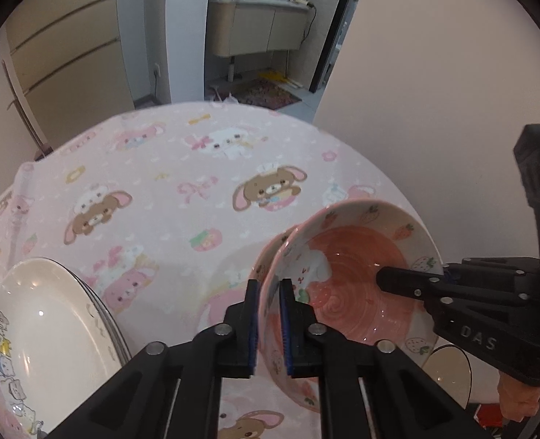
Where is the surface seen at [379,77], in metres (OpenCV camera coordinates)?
(0.199, -0.262, 0.311)

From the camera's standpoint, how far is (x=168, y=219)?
0.686ft

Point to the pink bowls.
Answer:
(346,288)

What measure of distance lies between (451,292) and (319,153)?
249mm

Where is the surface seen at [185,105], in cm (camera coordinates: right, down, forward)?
(-13.4, -18.4, 30.9)

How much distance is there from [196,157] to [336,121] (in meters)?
0.339

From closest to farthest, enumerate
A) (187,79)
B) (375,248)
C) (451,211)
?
(375,248) → (451,211) → (187,79)

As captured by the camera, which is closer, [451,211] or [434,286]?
[434,286]

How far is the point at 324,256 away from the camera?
0.447ft

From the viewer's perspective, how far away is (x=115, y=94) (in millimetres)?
783

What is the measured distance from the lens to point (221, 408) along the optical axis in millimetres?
131

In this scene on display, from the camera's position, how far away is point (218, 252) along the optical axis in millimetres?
202

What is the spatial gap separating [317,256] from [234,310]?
0.067 metres

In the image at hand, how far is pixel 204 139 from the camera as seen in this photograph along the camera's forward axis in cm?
27.3

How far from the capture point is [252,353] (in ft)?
0.220

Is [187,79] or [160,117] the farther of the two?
[187,79]

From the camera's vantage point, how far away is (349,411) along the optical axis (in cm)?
3.8

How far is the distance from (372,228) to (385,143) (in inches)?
13.58
